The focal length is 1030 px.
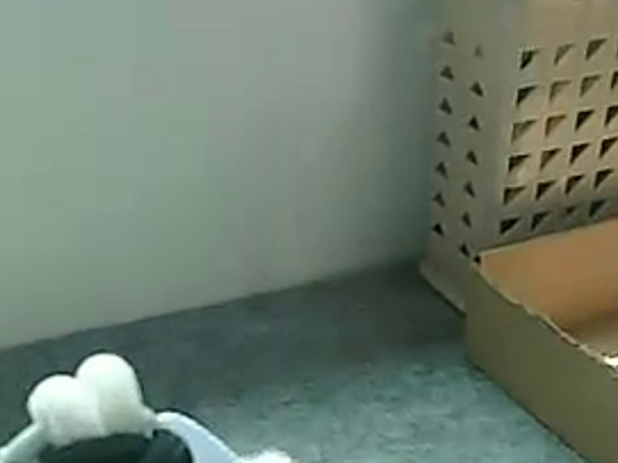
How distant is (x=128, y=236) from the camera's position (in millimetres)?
503

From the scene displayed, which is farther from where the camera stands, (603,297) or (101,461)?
(603,297)

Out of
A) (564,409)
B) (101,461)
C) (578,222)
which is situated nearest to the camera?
(101,461)

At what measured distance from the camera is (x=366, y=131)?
0.540m

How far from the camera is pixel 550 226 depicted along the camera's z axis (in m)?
0.522

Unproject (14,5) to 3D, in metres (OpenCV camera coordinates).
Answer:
(-0.123, -0.094, 0.435)

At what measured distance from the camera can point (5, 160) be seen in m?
0.459

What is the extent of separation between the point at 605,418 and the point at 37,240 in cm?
26.4

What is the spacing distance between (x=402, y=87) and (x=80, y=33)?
0.557 feet

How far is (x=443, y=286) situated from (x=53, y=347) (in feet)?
0.662

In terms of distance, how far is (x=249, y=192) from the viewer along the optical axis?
52.4 cm

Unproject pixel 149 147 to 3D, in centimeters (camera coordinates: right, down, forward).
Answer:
(-7.5, -4.0, 48.9)

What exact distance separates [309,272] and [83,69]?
17.0 cm

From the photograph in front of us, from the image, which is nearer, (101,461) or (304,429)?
(101,461)

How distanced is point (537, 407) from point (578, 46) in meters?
0.161

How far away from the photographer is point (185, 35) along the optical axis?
475 mm

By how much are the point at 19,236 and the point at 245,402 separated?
0.134 meters

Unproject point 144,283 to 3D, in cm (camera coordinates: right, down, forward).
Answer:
(-8.3, 2.6, 51.7)

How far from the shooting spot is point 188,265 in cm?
52.4

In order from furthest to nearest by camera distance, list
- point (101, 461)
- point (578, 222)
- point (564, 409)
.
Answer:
point (578, 222) → point (564, 409) → point (101, 461)

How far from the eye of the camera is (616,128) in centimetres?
51.4

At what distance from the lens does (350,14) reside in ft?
1.669

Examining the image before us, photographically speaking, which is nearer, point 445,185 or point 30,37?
point 30,37
